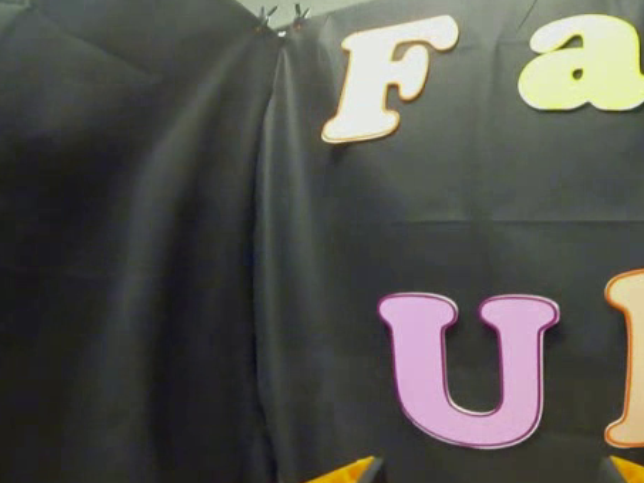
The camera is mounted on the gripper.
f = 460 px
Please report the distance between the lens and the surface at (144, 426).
24.2in.

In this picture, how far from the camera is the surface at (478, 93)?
29.4in.

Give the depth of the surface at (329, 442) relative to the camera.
30.2in.

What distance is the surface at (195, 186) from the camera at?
32.8in.

